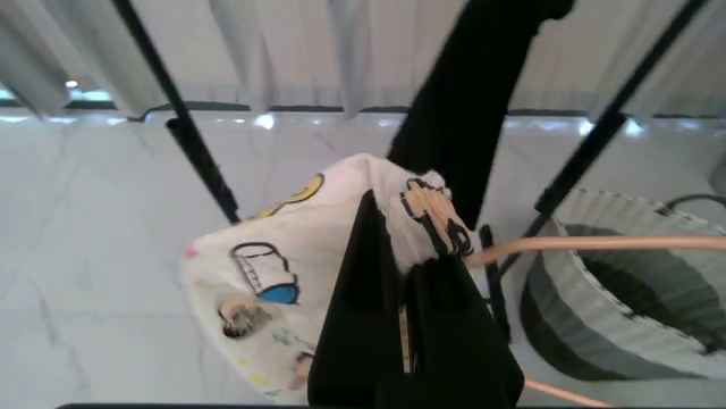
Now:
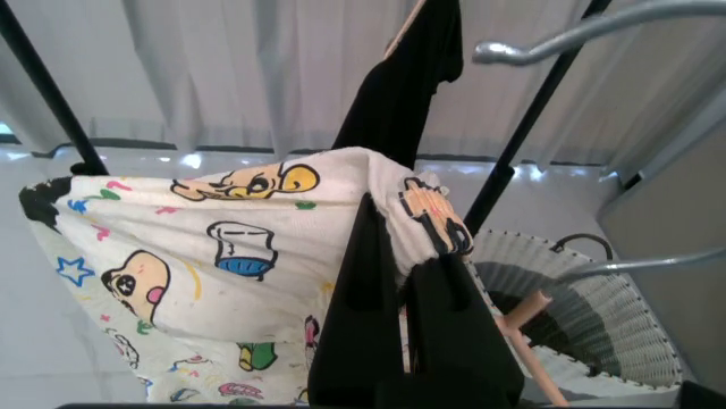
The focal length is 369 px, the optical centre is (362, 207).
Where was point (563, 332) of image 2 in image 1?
[662, 304]
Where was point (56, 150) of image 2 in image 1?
[146, 114]
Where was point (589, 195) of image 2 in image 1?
[702, 152]
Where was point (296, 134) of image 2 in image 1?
[366, 91]
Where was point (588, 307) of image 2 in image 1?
[699, 278]
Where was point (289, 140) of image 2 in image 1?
[359, 97]
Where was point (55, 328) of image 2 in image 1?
[155, 275]
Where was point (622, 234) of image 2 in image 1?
out of view
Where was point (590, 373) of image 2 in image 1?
[704, 350]
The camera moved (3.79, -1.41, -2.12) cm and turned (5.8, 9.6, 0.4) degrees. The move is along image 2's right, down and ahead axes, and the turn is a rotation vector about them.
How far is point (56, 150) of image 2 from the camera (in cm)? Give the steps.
Same point in image 1: (146, 114)
Lens distortion: small
Corrected for the turn = (146, 114) rotated by (-5.8, -9.6, -0.4) degrees = (59, 146)
Parallax in y = 146 - 150 = -4 px, too small to triangulate
Depth by eye: about 148.3 cm
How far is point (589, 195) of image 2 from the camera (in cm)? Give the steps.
Same point in image 1: (702, 152)
Lens distortion: small
Corrected for the turn = (702, 152) rotated by (-5.8, -9.6, -0.4) degrees = (600, 192)
Parallax in x = 600 - 589 = 11 px
Pixels from centre = 600 - 362 = 238 px
Depth = (focal length * move right - pixels from centre * move ahead) / parallax = (369 * 3.79 - 238 * (-2.12)) / 11 = (1398.51 - (-504.56)) / 11 = 1903.07 / 11 = 173.0 cm
